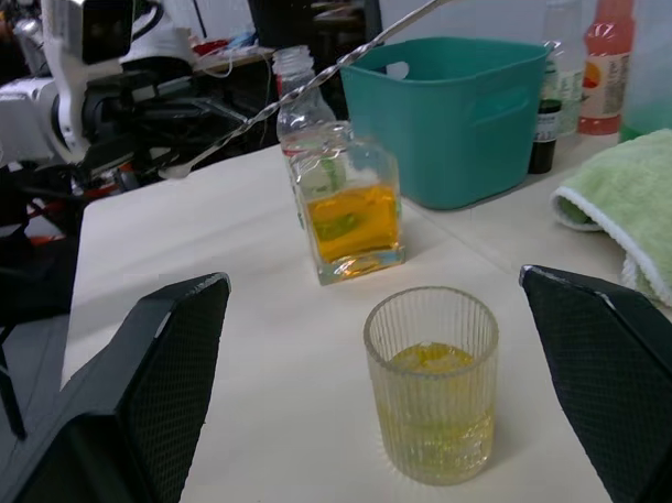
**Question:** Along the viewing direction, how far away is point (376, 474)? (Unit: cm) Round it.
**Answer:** 25 centimeters from the camera.

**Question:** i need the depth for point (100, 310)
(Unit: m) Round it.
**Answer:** Roughly 0.43 meters.

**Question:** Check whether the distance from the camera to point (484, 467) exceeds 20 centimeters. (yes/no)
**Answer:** Yes.

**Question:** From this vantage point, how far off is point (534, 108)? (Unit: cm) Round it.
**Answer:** 46 centimeters from the camera.

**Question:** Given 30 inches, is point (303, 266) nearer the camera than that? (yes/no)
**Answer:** Yes.

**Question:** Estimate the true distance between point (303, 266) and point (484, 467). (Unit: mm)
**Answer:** Best guess: 254 millimeters.

